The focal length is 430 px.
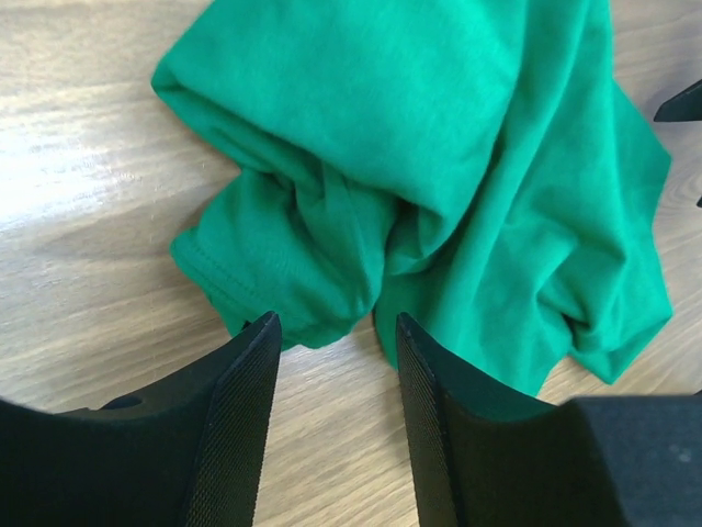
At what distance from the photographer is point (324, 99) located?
0.410ft

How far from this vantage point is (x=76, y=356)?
0.160 meters

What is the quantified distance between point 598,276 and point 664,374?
0.241 metres

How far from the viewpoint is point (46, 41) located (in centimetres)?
14.6

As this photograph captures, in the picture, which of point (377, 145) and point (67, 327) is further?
point (67, 327)

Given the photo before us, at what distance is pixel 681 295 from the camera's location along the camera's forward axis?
0.359m

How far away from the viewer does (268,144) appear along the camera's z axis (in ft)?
0.486

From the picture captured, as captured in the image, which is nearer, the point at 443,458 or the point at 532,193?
the point at 443,458

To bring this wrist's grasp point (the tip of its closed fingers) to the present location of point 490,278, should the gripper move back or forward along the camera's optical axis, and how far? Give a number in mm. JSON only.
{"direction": "forward", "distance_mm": 37}

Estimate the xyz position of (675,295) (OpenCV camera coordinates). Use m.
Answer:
(0.268, 0.023, 0.354)

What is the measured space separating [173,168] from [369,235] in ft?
0.273

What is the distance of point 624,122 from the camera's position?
0.262m

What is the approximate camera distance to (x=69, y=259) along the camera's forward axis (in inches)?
6.13

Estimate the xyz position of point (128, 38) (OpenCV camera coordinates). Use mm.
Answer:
(-83, -85, 157)

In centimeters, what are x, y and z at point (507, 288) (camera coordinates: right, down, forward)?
(6.7, 0.8, 18.6)

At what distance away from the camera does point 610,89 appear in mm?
168

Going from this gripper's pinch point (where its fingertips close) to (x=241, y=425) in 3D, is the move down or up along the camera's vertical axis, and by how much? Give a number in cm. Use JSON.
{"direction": "down", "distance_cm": 1.8}

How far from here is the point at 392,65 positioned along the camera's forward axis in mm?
122

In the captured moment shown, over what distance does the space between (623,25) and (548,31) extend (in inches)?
8.05

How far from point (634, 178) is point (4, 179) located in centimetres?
32.0

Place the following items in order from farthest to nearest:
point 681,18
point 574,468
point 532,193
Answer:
point 681,18
point 532,193
point 574,468

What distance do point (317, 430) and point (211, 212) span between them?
0.118 metres

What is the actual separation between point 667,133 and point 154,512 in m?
0.400

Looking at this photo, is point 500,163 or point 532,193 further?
point 532,193

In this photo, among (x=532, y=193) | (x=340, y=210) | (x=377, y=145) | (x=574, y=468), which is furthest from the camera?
(x=532, y=193)

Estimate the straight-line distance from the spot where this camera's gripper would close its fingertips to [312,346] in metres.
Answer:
0.028

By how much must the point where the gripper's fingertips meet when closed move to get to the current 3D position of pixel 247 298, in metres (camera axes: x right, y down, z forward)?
(-0.033, -0.008, 0.009)
